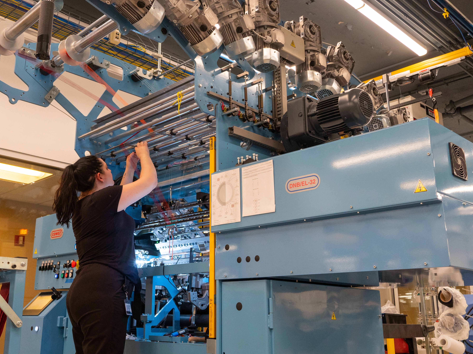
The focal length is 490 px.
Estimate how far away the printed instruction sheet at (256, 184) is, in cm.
242.2
